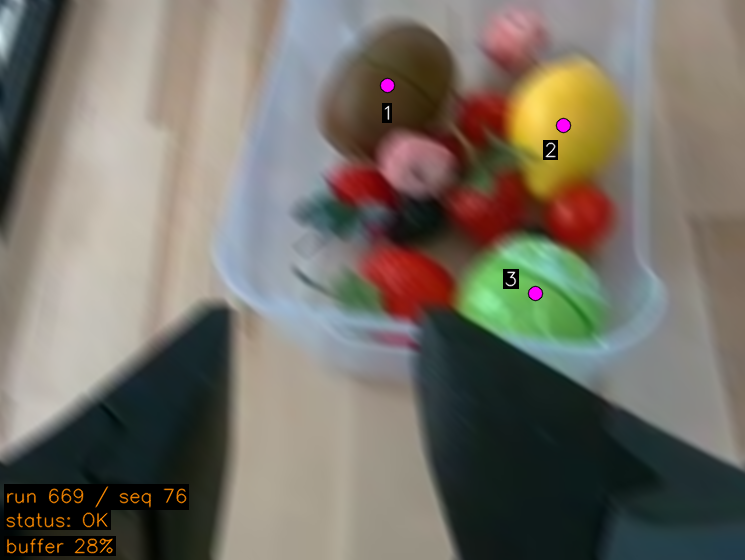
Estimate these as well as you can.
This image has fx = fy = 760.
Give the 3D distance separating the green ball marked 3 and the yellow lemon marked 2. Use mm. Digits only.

79

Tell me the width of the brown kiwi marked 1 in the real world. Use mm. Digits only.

63

